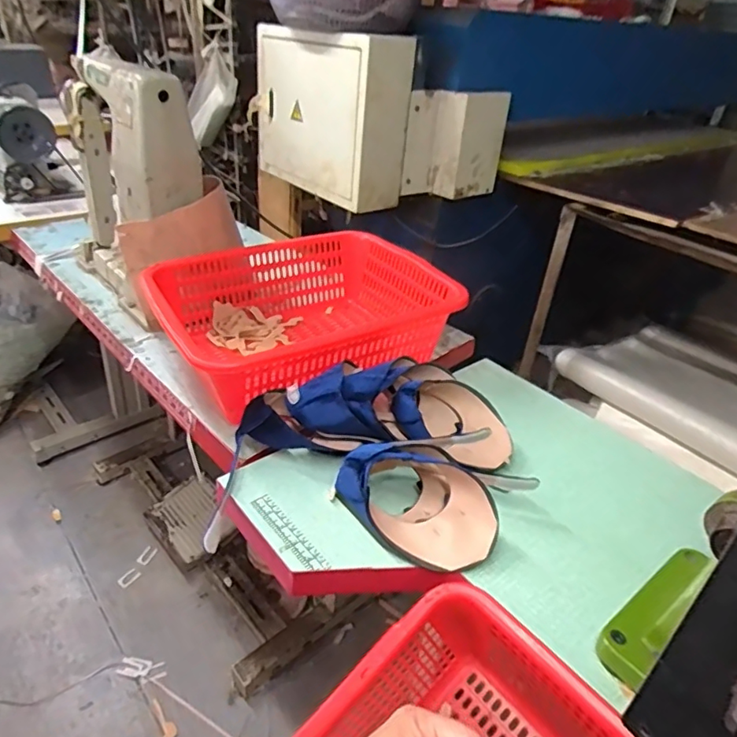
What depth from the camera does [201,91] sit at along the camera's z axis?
2.358 m

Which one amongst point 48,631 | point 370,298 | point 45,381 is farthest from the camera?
point 45,381

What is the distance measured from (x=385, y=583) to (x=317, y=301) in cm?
57.0

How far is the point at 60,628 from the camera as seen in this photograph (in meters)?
1.211

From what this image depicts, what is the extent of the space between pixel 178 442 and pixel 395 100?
1.121 meters

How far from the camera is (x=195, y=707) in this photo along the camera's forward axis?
3.594ft

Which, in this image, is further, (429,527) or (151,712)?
(151,712)

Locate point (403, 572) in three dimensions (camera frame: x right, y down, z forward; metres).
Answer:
(0.035, 0.208, 0.566)

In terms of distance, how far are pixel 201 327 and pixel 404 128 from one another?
0.708m

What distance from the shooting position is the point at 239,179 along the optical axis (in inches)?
97.39

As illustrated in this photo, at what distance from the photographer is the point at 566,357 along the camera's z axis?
160.4cm

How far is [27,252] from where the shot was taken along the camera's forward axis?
116.7 cm

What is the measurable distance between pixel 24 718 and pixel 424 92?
61.74 inches

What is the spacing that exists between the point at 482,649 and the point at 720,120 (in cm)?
250.9

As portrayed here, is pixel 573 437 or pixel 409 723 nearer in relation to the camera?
pixel 409 723

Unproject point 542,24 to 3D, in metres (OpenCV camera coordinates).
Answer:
(0.459, -0.910, 1.436)

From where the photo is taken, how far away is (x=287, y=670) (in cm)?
116.0

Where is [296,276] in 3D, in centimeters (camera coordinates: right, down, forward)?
(-13.0, -16.5, 97.3)

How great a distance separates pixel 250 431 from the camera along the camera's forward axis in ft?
2.187

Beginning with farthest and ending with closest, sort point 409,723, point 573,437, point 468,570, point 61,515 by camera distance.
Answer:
point 61,515 → point 573,437 → point 468,570 → point 409,723

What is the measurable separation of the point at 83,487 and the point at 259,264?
998 mm

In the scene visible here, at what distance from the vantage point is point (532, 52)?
146.4 cm
